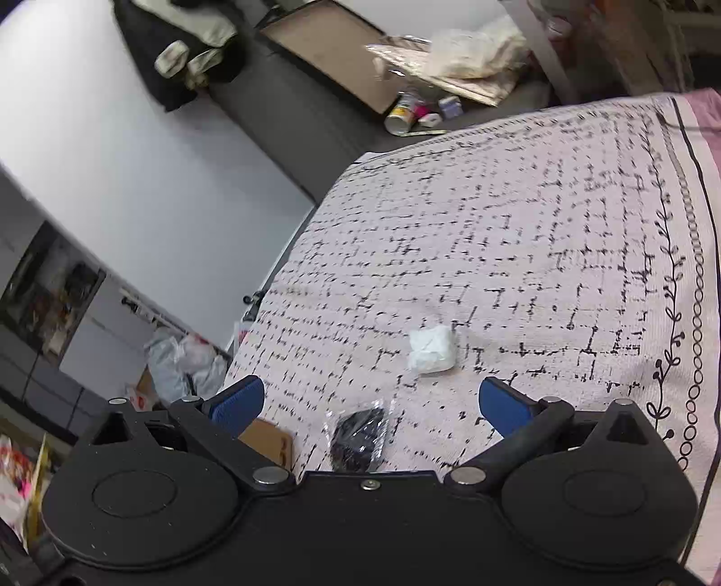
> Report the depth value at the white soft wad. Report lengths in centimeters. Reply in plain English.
About 28.6 cm from the camera.
